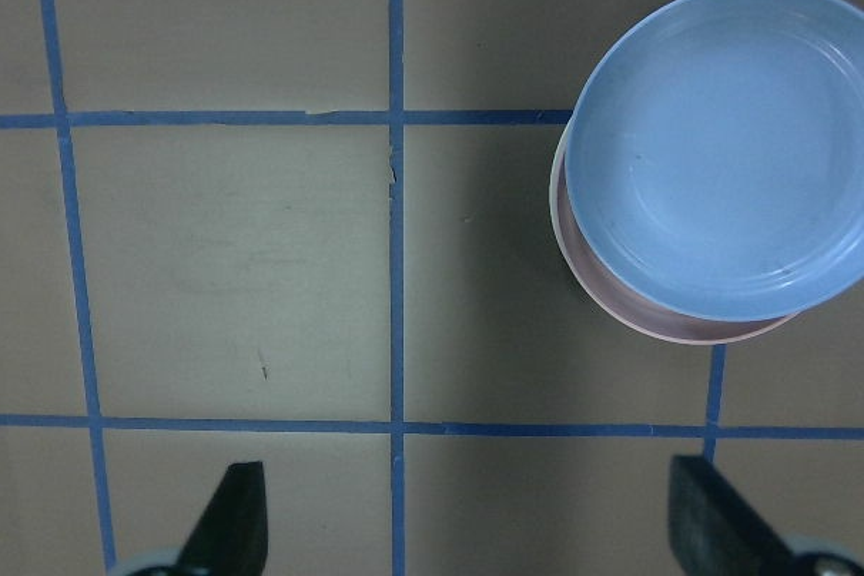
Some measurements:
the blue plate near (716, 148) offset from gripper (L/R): Right 7.2 inches.
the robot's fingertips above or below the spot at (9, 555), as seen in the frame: Above.
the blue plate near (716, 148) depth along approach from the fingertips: 10.6 inches.
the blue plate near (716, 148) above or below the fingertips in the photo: Above.
